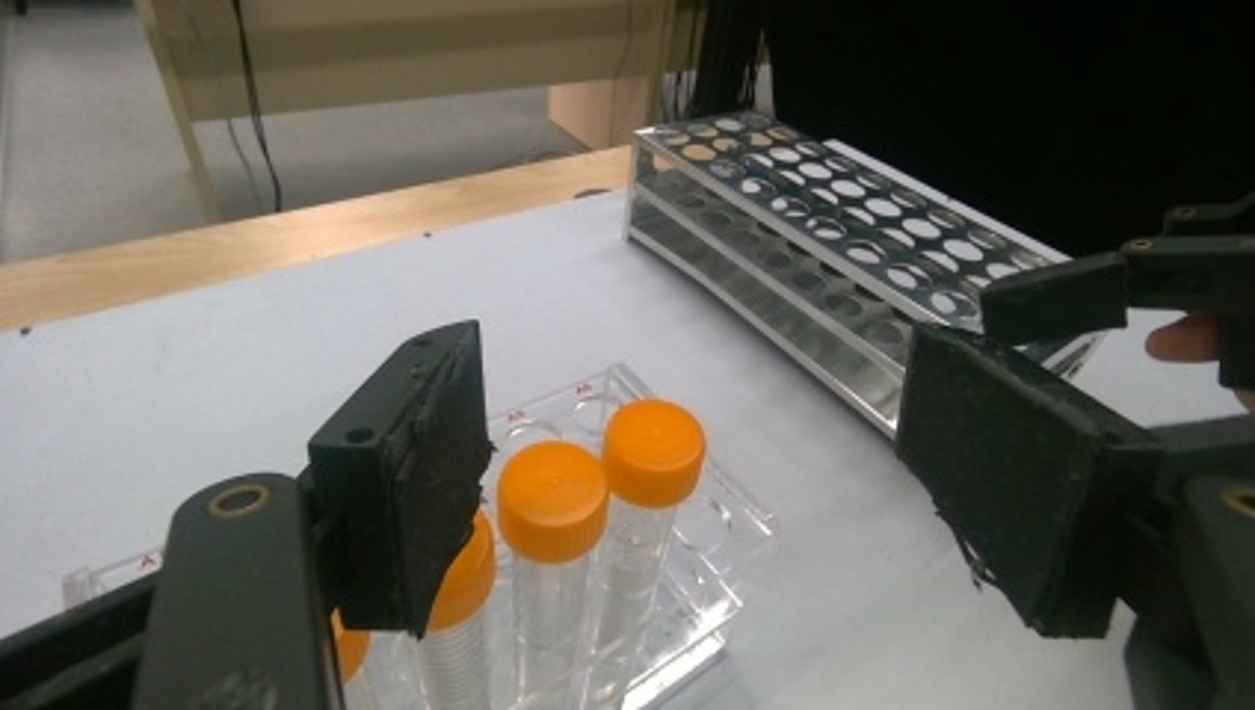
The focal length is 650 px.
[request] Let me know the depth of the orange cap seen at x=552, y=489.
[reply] ~11.7 cm
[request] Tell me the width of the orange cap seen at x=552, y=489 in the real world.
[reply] ~1.9 cm
